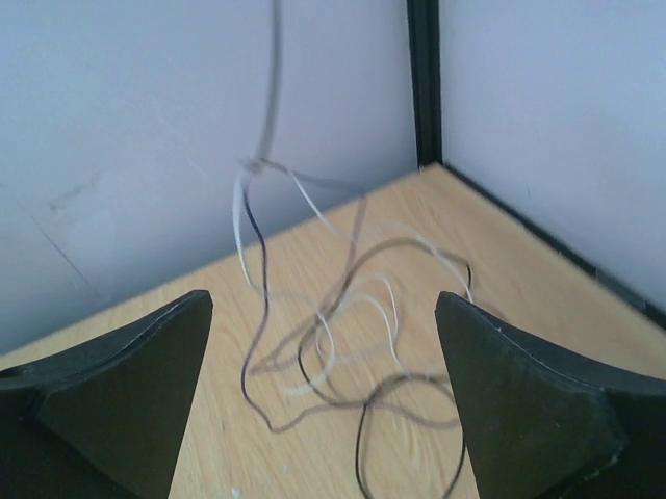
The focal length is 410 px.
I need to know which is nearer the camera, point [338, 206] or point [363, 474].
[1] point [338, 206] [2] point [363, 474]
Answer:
2
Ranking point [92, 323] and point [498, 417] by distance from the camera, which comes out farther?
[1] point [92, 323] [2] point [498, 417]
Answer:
1
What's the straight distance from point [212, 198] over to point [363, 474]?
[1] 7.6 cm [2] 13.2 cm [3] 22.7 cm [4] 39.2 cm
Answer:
4
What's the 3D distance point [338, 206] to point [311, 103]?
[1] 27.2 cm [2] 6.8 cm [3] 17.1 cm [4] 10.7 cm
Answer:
3
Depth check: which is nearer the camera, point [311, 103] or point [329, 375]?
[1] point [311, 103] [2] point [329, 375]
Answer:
2
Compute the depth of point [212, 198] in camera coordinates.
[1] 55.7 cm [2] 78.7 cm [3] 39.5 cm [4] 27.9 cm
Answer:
1
